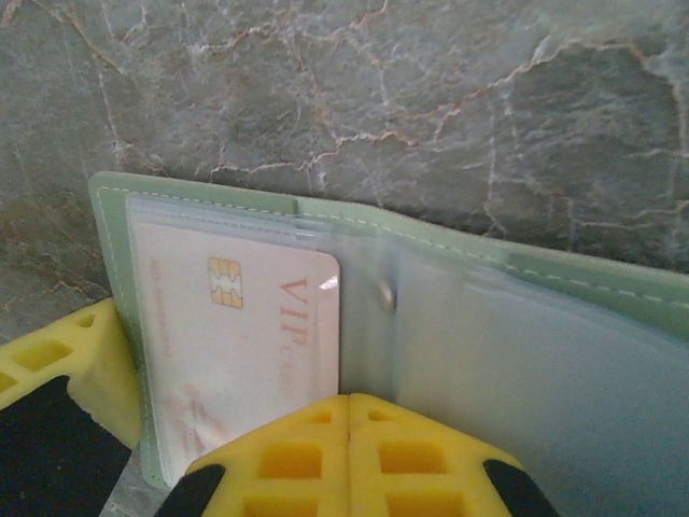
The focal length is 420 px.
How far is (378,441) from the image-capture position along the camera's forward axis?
0.070m

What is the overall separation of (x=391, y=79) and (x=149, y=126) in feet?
0.214

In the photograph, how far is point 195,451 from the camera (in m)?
0.120

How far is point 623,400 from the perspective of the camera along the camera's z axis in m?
0.063

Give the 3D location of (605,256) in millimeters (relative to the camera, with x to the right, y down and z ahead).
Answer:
(41, 0, 66)

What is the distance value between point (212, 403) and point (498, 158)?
0.090 m

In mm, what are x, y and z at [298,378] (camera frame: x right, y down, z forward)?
(-11, 27, 93)

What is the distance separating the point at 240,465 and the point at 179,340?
0.051 metres

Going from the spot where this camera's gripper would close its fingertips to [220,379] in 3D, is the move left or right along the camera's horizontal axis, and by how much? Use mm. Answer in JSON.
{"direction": "left", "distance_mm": 32}

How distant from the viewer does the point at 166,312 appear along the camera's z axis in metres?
0.106

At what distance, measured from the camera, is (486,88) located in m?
0.068

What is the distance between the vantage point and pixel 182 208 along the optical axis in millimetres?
97

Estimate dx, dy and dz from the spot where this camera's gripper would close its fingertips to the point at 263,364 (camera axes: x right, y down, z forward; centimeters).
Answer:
(-2.0, -1.0, 0.3)

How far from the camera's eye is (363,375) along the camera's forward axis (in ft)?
0.286

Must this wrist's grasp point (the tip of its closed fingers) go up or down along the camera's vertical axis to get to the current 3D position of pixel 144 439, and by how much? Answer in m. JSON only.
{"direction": "down", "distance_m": 0.023}

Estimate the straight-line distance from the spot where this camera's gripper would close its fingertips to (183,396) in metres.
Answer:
0.049

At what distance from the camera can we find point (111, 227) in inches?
4.41

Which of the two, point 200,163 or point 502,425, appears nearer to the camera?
point 502,425

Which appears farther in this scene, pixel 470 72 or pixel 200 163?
pixel 200 163

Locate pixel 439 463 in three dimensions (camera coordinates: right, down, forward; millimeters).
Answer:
(15, 35, 69)

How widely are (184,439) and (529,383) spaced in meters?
0.098

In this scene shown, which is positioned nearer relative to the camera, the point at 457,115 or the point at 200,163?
the point at 457,115

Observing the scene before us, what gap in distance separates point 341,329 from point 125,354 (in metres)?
0.072

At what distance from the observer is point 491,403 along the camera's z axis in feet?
0.242
